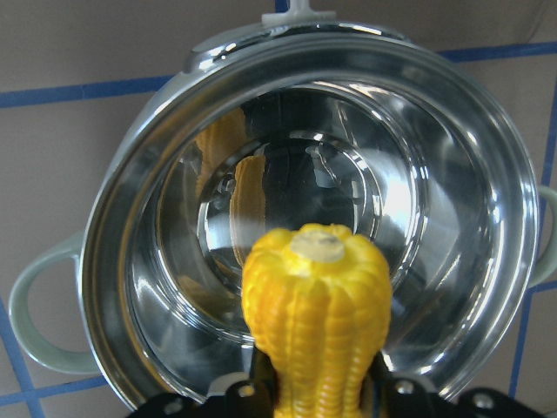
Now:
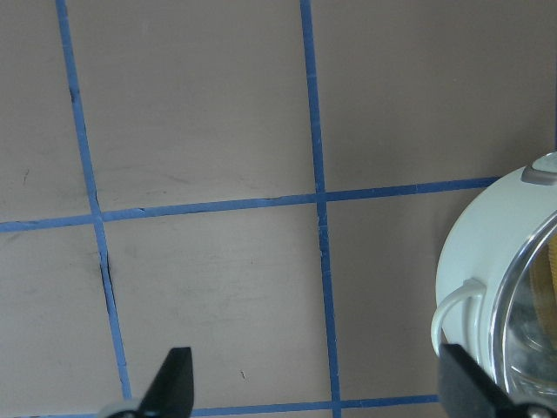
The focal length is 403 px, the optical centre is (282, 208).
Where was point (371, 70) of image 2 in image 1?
out of view
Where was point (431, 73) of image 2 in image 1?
out of view
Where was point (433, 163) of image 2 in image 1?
[107, 51]
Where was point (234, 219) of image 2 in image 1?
out of view
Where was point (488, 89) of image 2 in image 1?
out of view
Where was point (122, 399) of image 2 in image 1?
out of view
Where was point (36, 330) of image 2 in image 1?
out of view
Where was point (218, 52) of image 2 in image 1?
out of view
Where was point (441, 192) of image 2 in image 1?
[127, 97]
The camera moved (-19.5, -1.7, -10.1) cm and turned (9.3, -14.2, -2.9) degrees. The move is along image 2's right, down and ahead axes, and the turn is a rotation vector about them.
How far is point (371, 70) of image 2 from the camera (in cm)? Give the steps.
In image 1: out of view, so can't triangulate
Estimated depth: about 39.4 cm
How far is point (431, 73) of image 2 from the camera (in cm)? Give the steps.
In image 1: out of view, so can't triangulate
Estimated depth: about 39.2 cm
